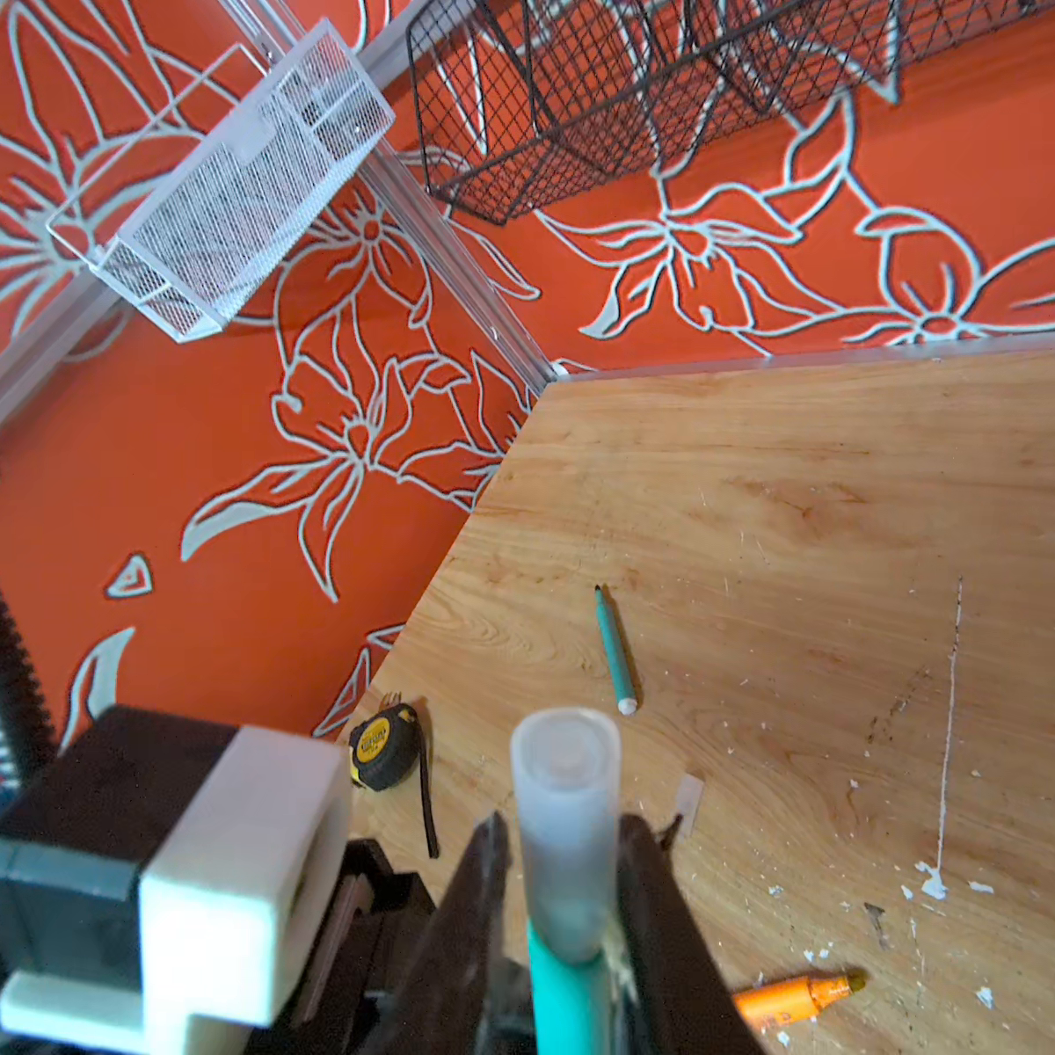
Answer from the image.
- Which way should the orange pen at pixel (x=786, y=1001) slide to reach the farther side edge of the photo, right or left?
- left
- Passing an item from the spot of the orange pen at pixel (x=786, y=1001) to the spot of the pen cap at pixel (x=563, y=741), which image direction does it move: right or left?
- left
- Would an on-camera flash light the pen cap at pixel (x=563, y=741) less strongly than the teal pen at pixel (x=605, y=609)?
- no
